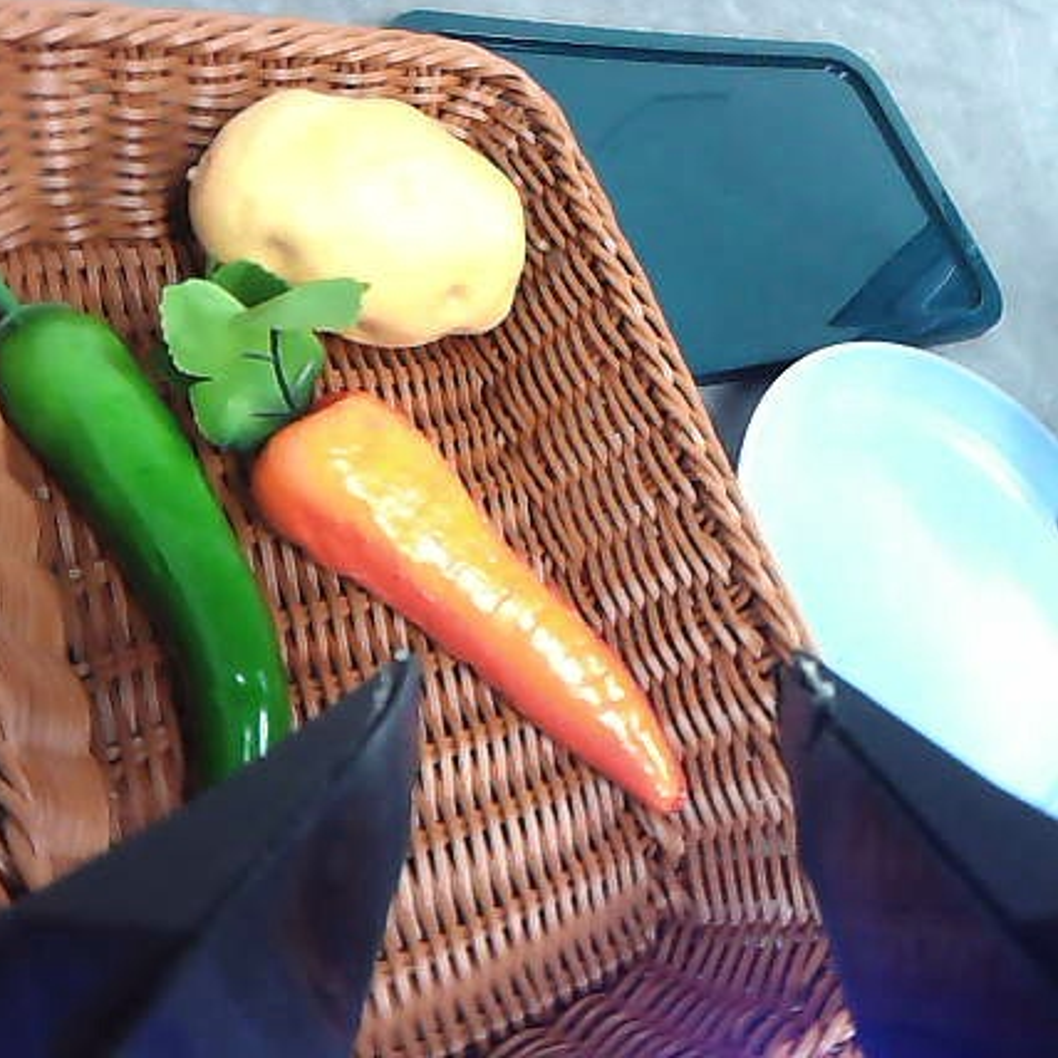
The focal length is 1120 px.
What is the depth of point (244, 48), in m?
0.299
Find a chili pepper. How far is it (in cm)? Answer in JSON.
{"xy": [75, 390], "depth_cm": 25.4}
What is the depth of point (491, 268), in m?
0.310
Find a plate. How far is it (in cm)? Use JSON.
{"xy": [913, 494], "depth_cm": 43.7}
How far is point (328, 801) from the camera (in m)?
0.085
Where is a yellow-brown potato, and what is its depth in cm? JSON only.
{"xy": [318, 184], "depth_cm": 27.9}
